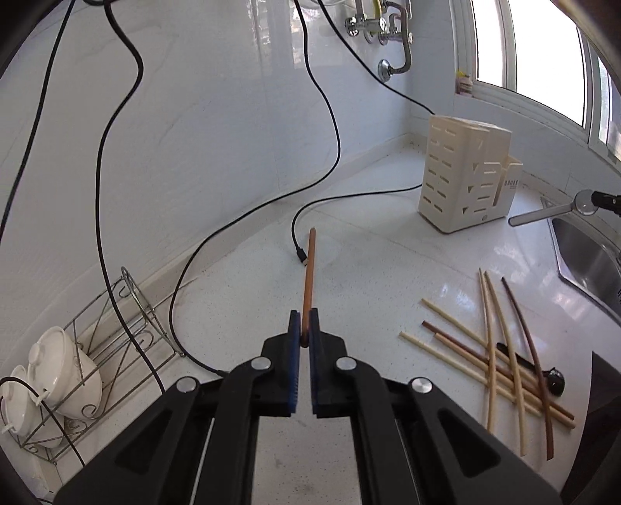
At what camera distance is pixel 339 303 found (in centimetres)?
25.6

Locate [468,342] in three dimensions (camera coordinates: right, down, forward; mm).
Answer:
(167, 85, 195)

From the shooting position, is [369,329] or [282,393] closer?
[282,393]

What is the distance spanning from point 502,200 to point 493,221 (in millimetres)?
47

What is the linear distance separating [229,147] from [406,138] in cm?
63.9

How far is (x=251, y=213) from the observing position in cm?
34.6

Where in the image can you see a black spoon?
(555, 382)

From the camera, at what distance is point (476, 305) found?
22.6cm

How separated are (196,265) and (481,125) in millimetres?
480

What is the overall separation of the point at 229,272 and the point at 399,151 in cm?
60.5

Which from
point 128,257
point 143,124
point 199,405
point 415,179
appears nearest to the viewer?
point 199,405

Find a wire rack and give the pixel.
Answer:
(97, 350)

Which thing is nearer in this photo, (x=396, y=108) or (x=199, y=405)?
(x=199, y=405)

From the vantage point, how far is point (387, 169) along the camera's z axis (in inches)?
20.35

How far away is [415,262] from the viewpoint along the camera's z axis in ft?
0.946

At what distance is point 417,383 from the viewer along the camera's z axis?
0.064 m

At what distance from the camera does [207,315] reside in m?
0.258

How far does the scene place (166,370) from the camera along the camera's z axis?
20.5 cm

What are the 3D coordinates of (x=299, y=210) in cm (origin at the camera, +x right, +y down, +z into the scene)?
(-1.2, -8.5, 39.5)

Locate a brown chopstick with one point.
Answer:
[309,272]
